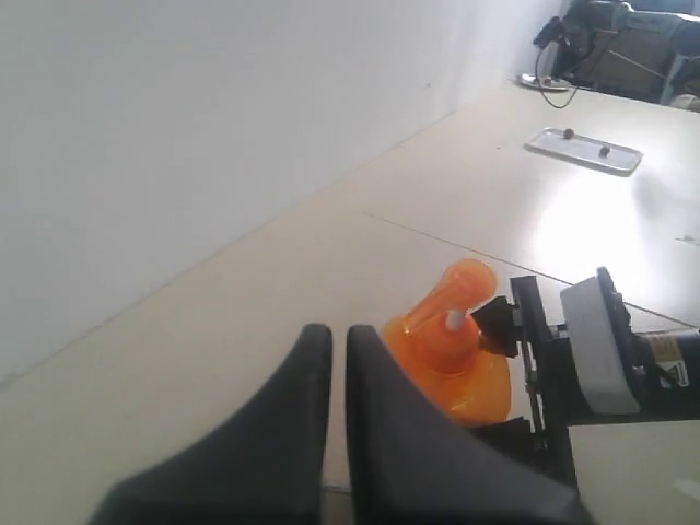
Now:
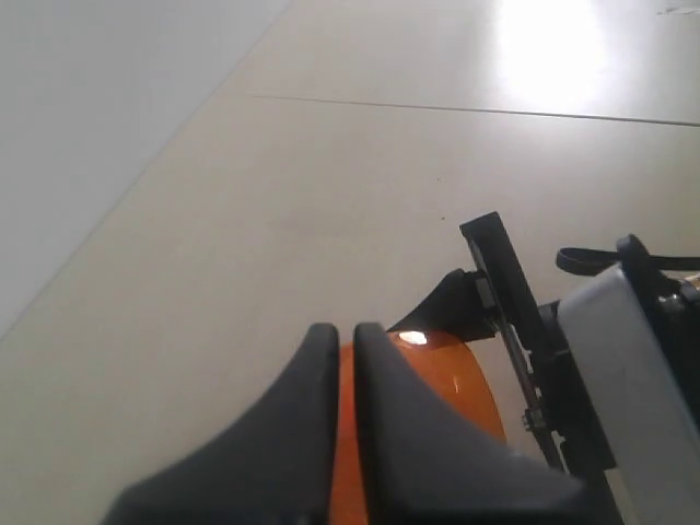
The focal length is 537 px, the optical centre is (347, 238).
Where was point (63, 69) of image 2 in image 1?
[247, 162]
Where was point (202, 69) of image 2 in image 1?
[325, 187]
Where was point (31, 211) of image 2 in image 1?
[193, 246]
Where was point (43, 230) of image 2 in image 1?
[194, 262]
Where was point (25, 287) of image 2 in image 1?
[168, 298]
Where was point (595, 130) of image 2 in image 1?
hidden
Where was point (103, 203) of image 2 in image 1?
[233, 258]
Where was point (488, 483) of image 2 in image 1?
on the gripper
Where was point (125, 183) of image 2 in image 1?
[250, 249]
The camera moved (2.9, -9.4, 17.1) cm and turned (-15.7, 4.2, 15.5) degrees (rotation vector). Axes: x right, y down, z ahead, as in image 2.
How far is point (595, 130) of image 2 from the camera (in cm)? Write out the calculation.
In image 1: hidden, so can't triangulate
Depth by eye ≈ 59.5 cm
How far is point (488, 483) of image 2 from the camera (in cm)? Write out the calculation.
In image 1: it moves with the camera, so can't triangulate
Depth by eye ≈ 5.7 cm
